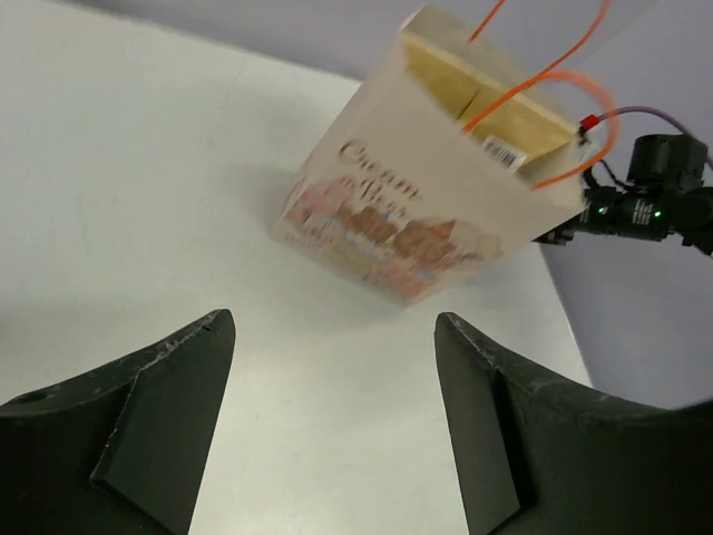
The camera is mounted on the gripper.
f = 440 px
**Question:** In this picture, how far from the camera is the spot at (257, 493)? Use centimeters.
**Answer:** About 41.2 centimeters from the camera.

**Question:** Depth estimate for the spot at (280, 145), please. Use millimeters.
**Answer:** It's roughly 585 millimeters from the lens.

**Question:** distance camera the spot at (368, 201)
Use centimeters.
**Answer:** I'd say 42.5 centimeters.

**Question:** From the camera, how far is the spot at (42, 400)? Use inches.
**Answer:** Its depth is about 2.8 inches.

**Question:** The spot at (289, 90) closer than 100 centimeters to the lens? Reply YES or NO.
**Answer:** YES

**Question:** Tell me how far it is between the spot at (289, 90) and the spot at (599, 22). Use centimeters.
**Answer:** About 51.6 centimeters apart.

